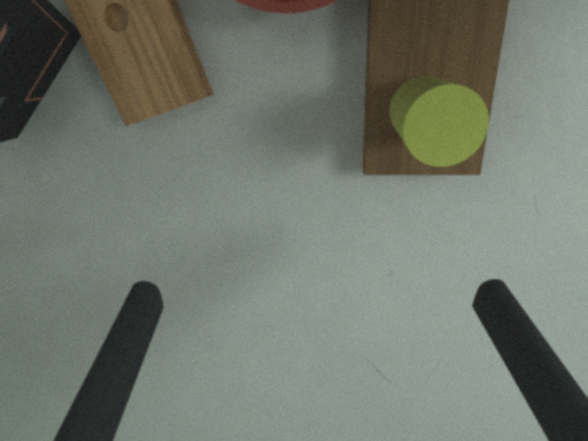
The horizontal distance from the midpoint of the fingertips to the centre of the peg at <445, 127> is 64 mm.
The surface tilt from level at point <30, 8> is 90°.
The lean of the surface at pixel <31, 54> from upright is 0°.
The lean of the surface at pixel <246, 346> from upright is 90°.
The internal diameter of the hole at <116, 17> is 12 mm.
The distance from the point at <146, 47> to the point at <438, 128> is 142 mm.
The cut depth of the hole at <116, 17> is 5 mm.
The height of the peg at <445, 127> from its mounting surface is 48 mm.
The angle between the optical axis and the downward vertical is 25°.
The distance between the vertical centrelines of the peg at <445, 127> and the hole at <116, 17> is 149 mm.
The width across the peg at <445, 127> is 28 mm.
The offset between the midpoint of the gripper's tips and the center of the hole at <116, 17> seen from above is 137 mm.
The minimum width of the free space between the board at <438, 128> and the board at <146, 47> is 78 mm.
